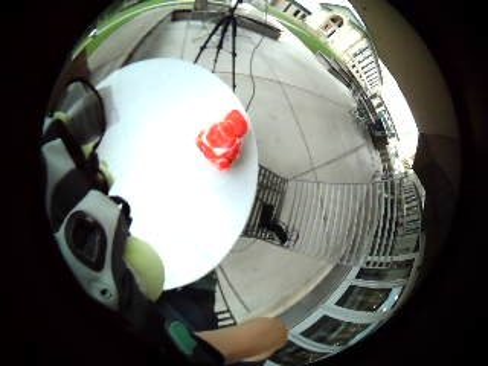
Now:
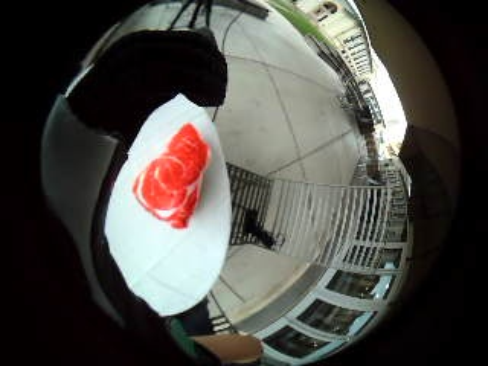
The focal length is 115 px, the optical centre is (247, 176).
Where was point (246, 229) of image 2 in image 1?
[262, 223]
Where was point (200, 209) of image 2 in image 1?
[238, 164]
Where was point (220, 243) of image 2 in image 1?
[248, 190]
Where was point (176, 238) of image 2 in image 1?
[217, 182]
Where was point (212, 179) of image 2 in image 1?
[247, 146]
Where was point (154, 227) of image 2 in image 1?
[202, 172]
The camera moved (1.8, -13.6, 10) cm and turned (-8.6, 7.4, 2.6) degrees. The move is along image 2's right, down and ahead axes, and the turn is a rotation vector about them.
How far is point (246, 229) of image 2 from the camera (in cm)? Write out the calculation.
In image 1: (262, 223)
Lens distortion: small
With the camera's turn undone = (262, 223) rotated by (8.6, -7.4, -2.6) degrees = (248, 203)
Shift in y = 203 - 229 = -26 px
Pixels from centre = 203 - 176 = 27 px
Depth = (focal length * move down - pixels from centre * move ahead) / shift = (115 * (-13.6) - 27 * 10) / (-26) = (-1564 - 270) / (-26) = -1834 / (-26) = 70.5 cm
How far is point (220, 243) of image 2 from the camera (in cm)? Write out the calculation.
In image 1: (248, 190)
Lens distortion: too large to triangulate
Depth by eye ≈ 20.0 cm
